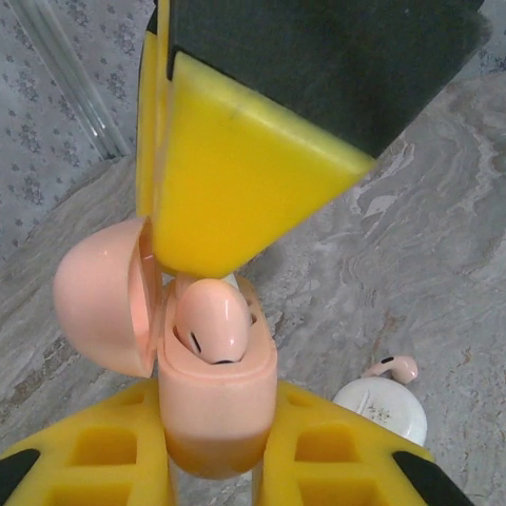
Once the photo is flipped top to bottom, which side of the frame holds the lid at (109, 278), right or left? Left
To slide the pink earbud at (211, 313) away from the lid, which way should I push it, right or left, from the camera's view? Right
